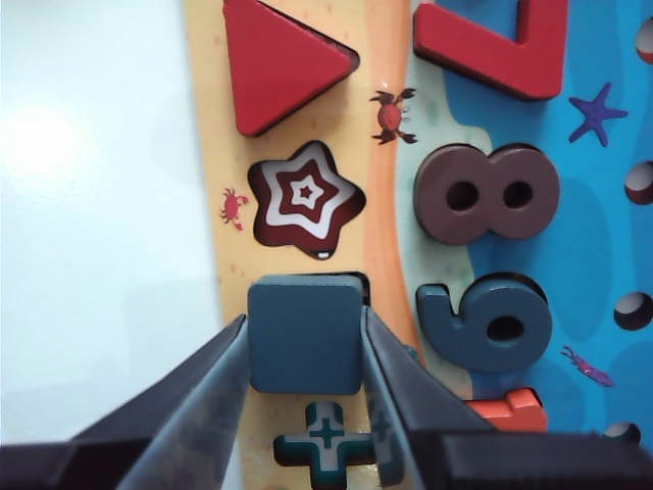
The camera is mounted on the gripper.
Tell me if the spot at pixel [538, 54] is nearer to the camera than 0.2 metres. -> yes
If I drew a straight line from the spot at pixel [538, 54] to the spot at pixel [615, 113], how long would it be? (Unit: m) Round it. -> 0.03 metres
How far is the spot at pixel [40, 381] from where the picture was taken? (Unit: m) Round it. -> 0.15 metres
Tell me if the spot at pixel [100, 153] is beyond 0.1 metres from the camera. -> yes
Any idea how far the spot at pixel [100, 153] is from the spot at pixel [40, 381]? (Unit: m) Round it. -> 0.08 metres
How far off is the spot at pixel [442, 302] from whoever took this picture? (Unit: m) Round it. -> 0.14 metres
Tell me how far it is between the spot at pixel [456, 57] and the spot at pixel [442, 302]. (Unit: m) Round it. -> 0.07 metres
